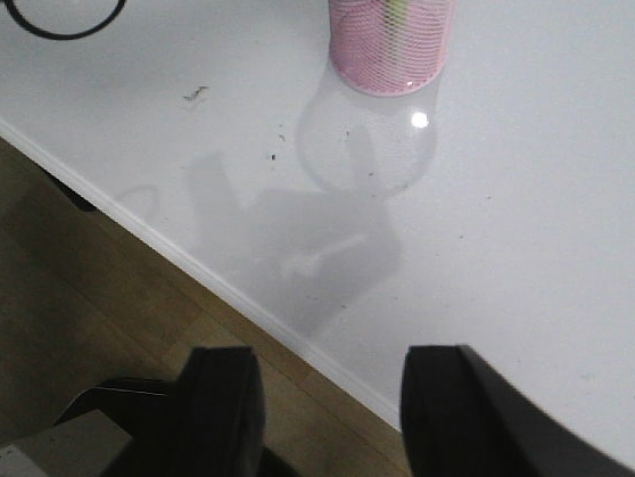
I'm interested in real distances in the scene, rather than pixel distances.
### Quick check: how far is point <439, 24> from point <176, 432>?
Around 0.293 metres.

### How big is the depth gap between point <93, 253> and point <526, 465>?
Around 1.105 metres.

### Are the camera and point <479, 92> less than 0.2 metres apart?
Nope.

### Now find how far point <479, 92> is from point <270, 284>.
Around 0.185 metres.

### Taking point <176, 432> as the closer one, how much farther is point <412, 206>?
Around 0.253 metres.

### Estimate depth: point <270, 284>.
Around 0.329 metres.

